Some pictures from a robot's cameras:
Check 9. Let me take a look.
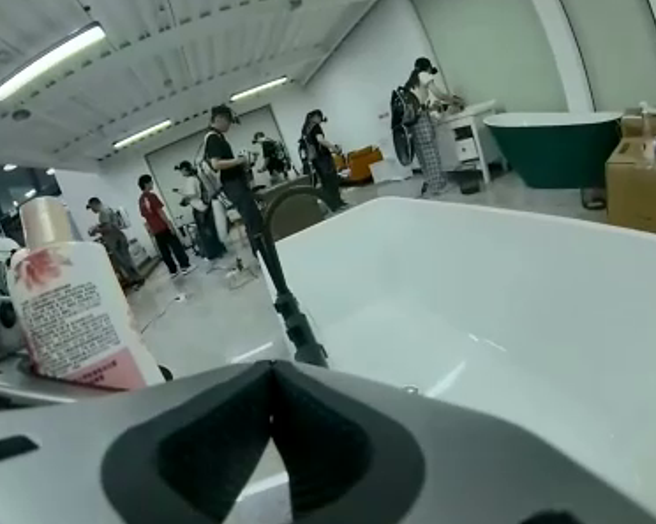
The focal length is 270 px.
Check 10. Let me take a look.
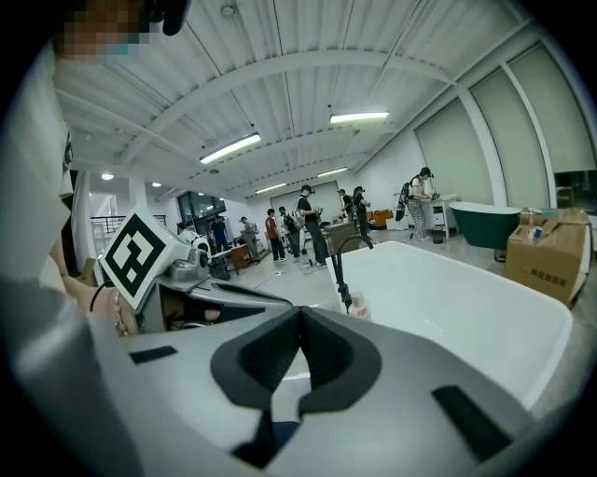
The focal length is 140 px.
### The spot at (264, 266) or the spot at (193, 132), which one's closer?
the spot at (193, 132)

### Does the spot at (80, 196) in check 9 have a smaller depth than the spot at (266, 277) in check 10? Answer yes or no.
no

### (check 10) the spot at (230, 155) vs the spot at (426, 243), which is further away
the spot at (230, 155)

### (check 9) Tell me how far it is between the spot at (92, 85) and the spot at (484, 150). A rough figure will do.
approx. 4.9 m

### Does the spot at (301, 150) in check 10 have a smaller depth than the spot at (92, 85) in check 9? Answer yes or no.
no

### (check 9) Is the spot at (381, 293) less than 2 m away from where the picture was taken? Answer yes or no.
yes

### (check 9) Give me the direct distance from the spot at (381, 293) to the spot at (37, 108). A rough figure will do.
approx. 4.2 m

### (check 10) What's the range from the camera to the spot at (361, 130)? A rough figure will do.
approx. 2.9 m

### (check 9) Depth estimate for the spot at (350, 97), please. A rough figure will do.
approx. 5.0 m

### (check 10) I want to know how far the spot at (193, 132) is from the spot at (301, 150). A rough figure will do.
approx. 2.8 m

